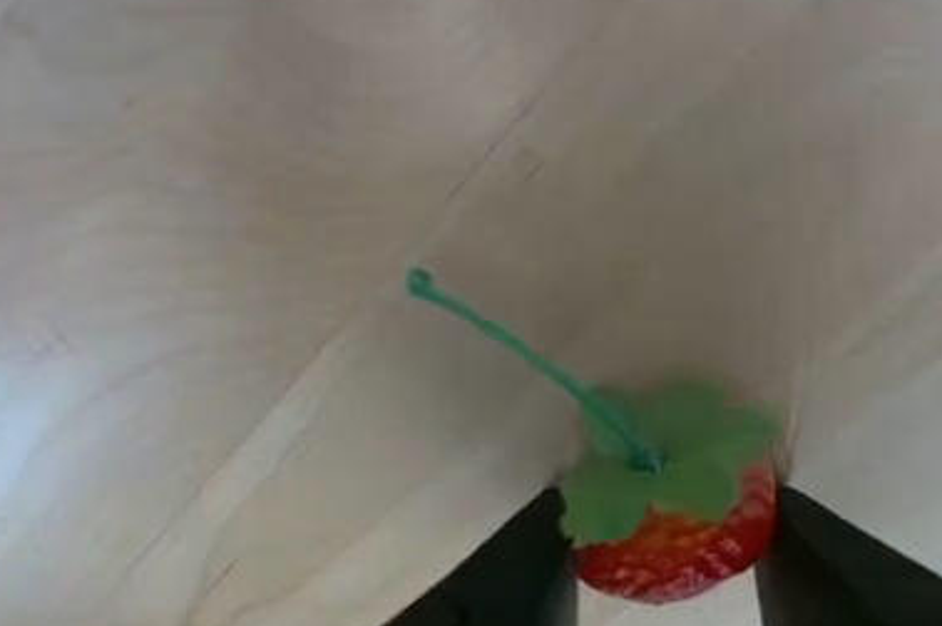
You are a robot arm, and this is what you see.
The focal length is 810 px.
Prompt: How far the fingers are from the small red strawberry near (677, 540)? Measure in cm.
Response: Looks like 1.5 cm.

